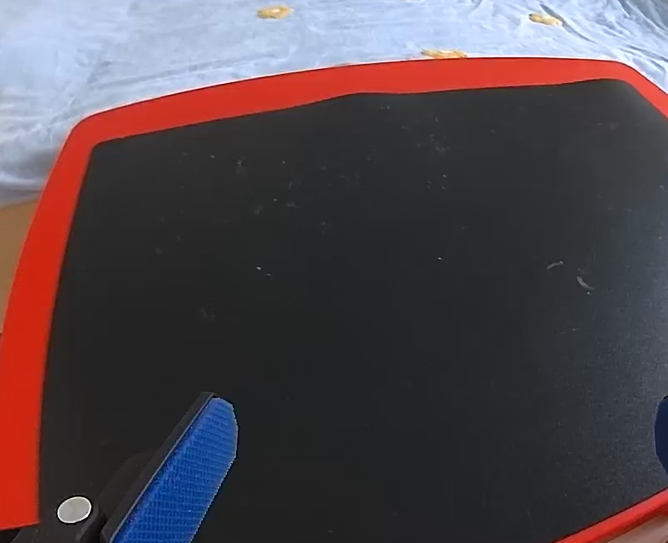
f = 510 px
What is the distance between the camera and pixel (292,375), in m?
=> 0.303
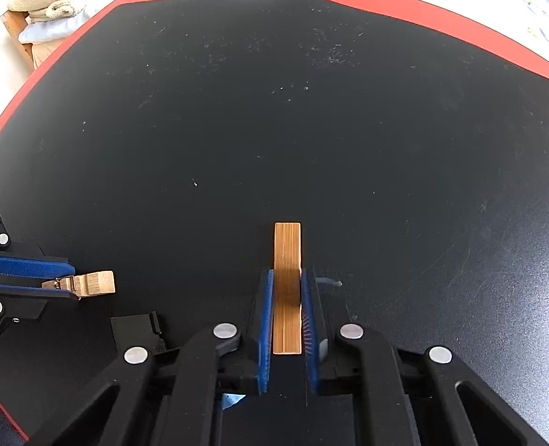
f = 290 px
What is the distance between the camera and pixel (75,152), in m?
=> 0.174
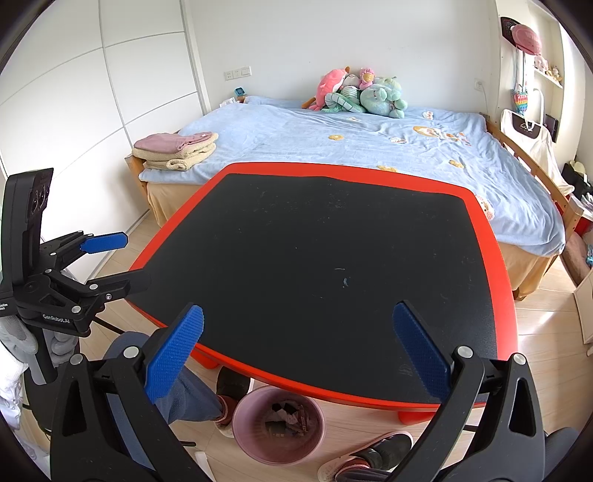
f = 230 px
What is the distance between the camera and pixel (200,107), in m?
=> 1.701
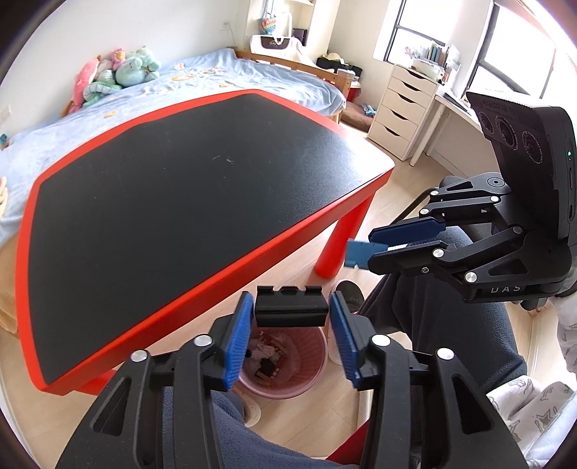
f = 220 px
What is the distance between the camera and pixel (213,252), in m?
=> 0.225
